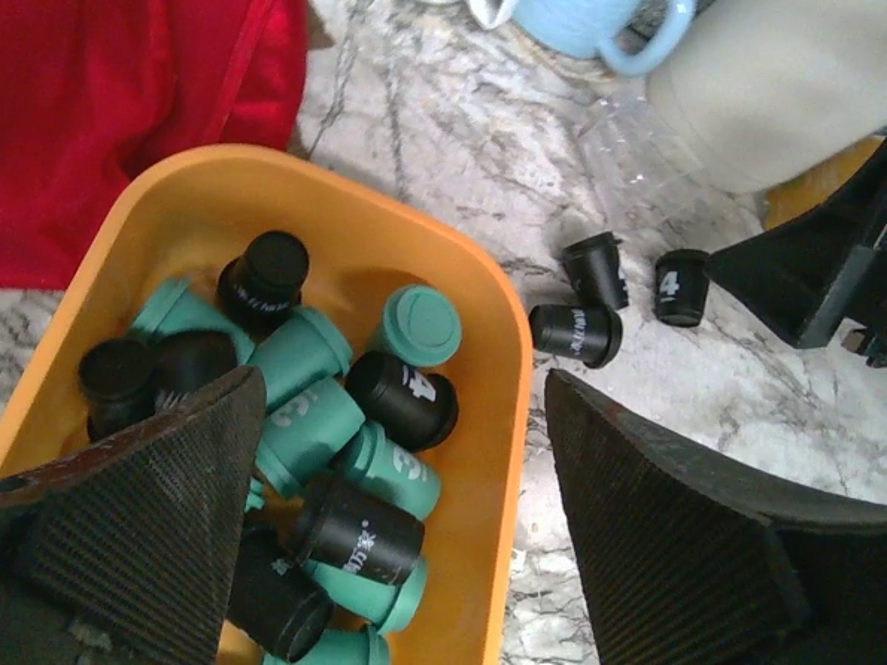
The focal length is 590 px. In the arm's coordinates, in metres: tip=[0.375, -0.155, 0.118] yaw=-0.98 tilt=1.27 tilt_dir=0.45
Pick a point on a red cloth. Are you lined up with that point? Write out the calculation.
Red cloth: pixel (87, 64)
Where the gripper would land, going straight down: (306, 425)
Gap right in the image ≈ -0.098 m
Gap up in the image ≈ 0.141 m
Image right, in the arm's axes = (cos(yaw), sin(yaw)) = (cos(-0.98), sin(-0.98)) = (0.557, -0.830)
Image up, in the arm's axes = (-sin(yaw), cos(yaw)) = (0.830, 0.557)
Move = gap right × image right + gap up × image up = -0.098 × (0.557, -0.830) + 0.141 × (0.830, 0.557) = (0.062, 0.160) m
Goal = tip + move = (0.375, -0.155) + (0.062, 0.160) = (0.437, 0.005) m
Length of the move = √(0.062² + 0.160²) = 0.172 m
Lined up (within 0.02 m)? 0.172 ≥ 0.02, so no
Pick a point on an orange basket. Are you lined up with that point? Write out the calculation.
Orange basket: pixel (190, 213)
Where the gripper would land, going straight down: (306, 425)
Gap right in the image ≈ -0.051 m
Gap up in the image ≈ 0.081 m
Image right, in the arm's axes = (cos(yaw), sin(yaw)) = (cos(-0.98), sin(-0.98)) = (0.557, -0.830)
Image up, in the arm's axes = (-sin(yaw), cos(yaw)) = (0.830, 0.557)
Move = gap right × image right + gap up × image up = -0.051 × (0.557, -0.830) + 0.081 × (0.830, 0.557) = (0.039, 0.087) m
Goal = tip + move = (0.375, -0.155) + (0.039, 0.087) = (0.414, -0.068) m
Length of the move = √(0.039² + 0.087²) = 0.095 m
Lined up (within 0.02 m)? 0.095 ≥ 0.02, so no
